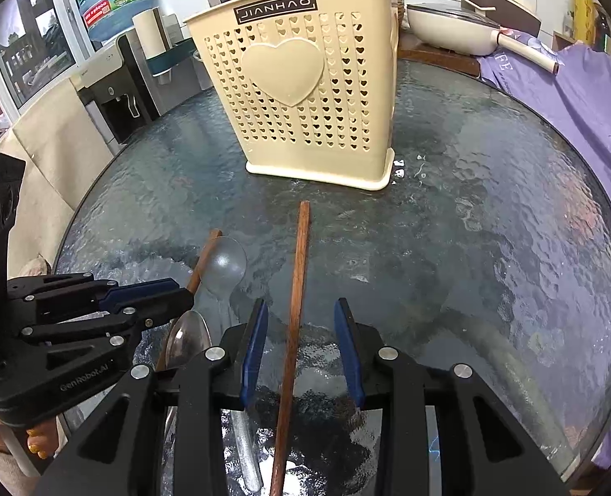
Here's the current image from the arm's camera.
Question: Camera distance of pixel column 271, row 388?
A. 3.9 centimetres
B. 2.2 centimetres
C. 7.1 centimetres
D. 12.8 centimetres
Answer: D

Question: Could you estimate how far pixel column 209, row 50 is from the camera?
A. 6.0 centimetres
B. 4.0 centimetres
C. 13.2 centimetres
D. 8.9 centimetres
Answer: C

Question: Which of pixel column 330, row 25 and pixel column 382, row 302 is the camera farther from?
A. pixel column 330, row 25
B. pixel column 382, row 302
Answer: B

Question: What depth does the camera see pixel column 271, row 389 at?
A. 18.5 centimetres
B. 12.7 centimetres
Answer: B

Question: What is the depth value of pixel column 218, row 151?
A. 50.0 centimetres
B. 27.6 centimetres
Answer: B

Question: What's the distance from my viewpoint to pixel column 393, row 282?
A. 62.0 centimetres
B. 125.0 centimetres
C. 15.3 centimetres
D. 30.8 centimetres
Answer: C

Question: how far apart pixel column 218, row 151 and pixel column 330, row 25
A. 12.9 centimetres
B. 35.0 centimetres
C. 21.3 centimetres
Answer: C

